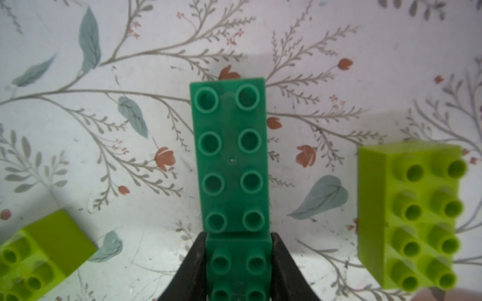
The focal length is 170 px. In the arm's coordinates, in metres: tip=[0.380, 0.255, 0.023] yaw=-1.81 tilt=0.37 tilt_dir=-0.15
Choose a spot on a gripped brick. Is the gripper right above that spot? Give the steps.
Gripped brick: at (239, 262)
Where the gripper would land: (240, 243)
Error right in the picture ≈ 0.000 m
Error up in the picture ≈ 0.002 m
Picture right, in the arm's axes = (cos(yaw), sin(yaw)) = (cos(-1.81), sin(-1.81)) = (-0.237, -0.972)
Picture up, in the arm's axes = (-sin(yaw), cos(yaw)) = (0.972, -0.237)
Move = error right · picture right + error up · picture up = 0.000 · (-0.237, -0.972) + 0.002 · (0.972, -0.237) = (0.002, 0.000) m
Goal = tip + move = (0.380, 0.255) + (0.002, 0.000) = (0.382, 0.255) m
Length of the move = √(0.002² + 0.000²) = 0.002 m
Lined up (within 0.02 m)? 0.002 < 0.02, so yes
